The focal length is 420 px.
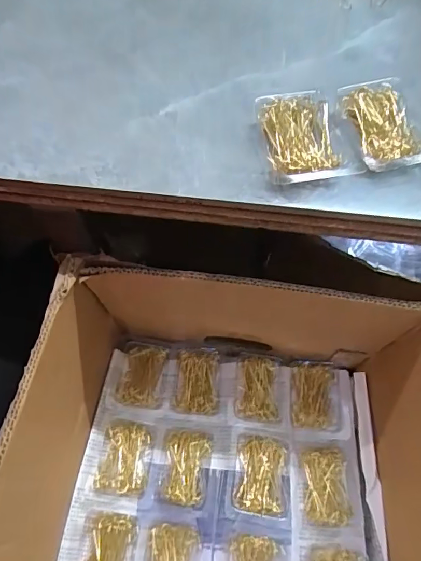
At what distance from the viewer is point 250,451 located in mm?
479

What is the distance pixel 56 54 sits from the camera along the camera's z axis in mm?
388

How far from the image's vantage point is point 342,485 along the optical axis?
46.9 centimetres

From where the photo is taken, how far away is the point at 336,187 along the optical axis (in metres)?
0.314

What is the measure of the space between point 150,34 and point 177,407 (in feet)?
1.390

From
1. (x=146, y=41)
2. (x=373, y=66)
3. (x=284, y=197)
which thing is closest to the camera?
(x=284, y=197)

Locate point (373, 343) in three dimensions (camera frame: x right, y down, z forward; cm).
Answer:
(17.0, 6.4, 44.5)

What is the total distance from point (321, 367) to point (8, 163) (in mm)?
417

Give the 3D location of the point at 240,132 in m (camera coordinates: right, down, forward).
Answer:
(0.024, -0.122, 0.335)

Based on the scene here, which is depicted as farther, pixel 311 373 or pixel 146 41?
pixel 311 373

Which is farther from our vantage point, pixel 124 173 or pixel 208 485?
pixel 208 485

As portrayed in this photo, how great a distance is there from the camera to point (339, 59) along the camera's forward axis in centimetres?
37.5

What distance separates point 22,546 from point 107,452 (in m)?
0.135

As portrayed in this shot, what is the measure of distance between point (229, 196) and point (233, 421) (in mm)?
308

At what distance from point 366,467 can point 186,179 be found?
36.1 cm

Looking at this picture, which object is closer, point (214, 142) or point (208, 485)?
point (214, 142)

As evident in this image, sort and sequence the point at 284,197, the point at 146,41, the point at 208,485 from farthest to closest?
the point at 208,485, the point at 146,41, the point at 284,197

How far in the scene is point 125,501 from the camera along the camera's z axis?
0.463 metres

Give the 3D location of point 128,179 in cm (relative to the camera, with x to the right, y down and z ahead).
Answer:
(-6.4, -7.9, 31.7)

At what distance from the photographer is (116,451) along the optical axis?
1.580 ft

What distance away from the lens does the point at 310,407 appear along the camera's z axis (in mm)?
498

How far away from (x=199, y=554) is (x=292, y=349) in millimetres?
240

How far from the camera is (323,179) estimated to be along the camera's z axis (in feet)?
1.024
